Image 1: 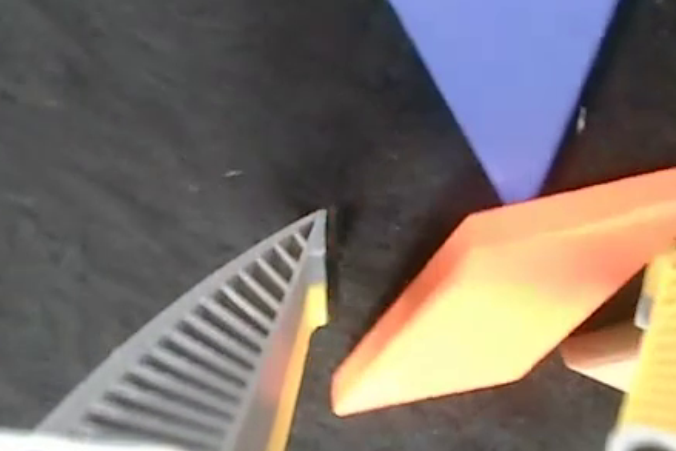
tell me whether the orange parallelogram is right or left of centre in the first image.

right

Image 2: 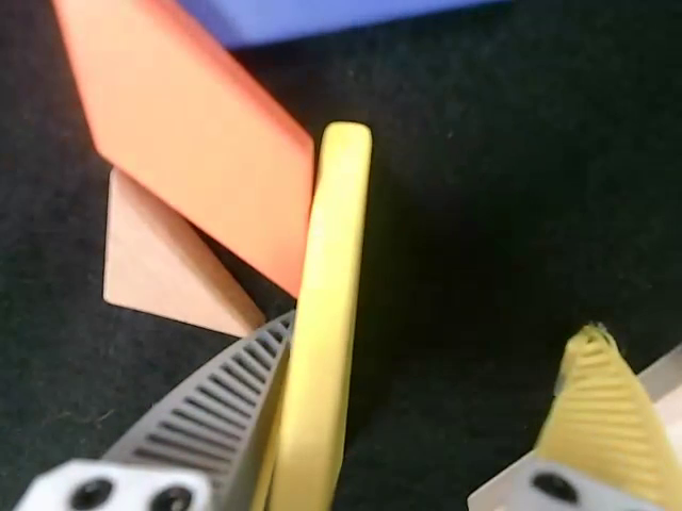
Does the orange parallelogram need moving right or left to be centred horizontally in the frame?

right

